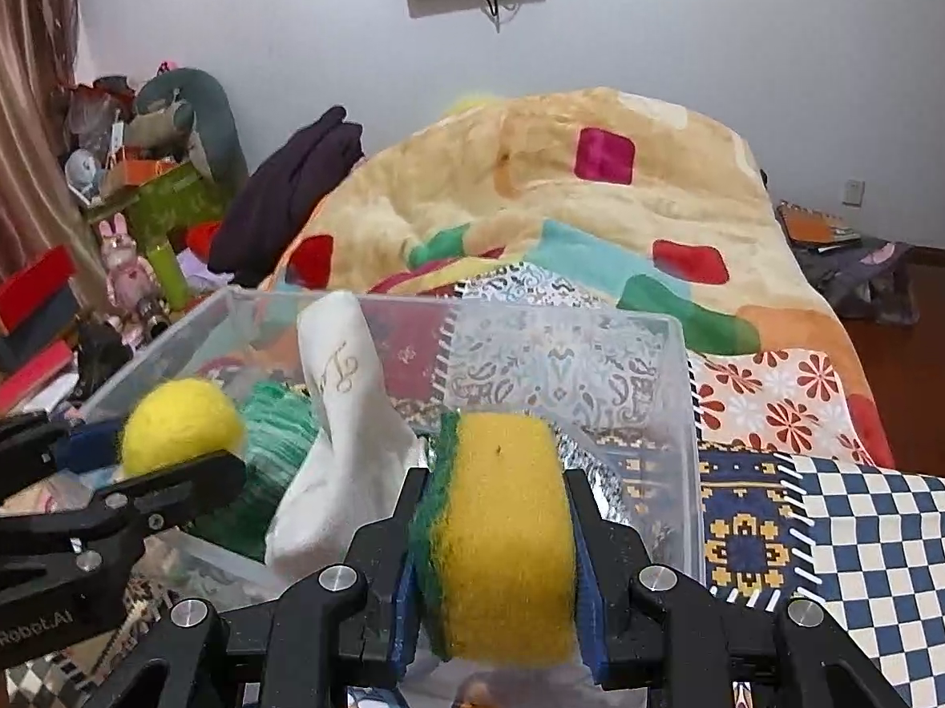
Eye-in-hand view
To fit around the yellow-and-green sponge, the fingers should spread 3 centimeters.
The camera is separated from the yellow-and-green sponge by 9 centimeters.
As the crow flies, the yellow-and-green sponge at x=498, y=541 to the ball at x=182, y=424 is 12 centimeters.
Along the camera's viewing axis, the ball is 14 centimeters out.
